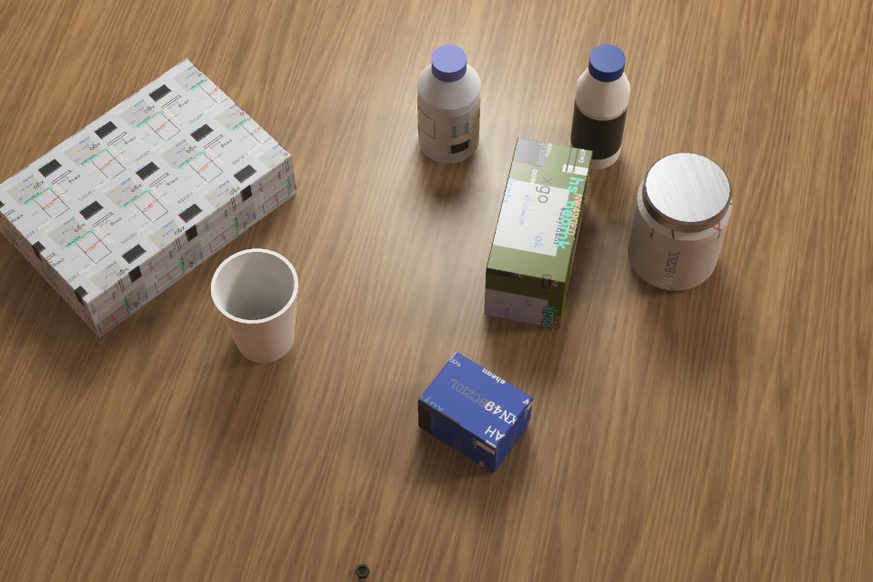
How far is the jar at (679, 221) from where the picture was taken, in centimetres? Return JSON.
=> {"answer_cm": 124}
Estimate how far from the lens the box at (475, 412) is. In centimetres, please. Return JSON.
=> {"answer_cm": 122}
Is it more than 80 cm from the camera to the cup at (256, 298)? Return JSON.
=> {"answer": true}
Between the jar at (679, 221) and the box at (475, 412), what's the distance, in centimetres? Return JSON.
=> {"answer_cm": 22}
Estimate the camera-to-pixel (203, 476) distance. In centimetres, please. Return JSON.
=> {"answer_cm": 124}
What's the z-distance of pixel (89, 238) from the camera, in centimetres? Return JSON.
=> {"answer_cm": 129}
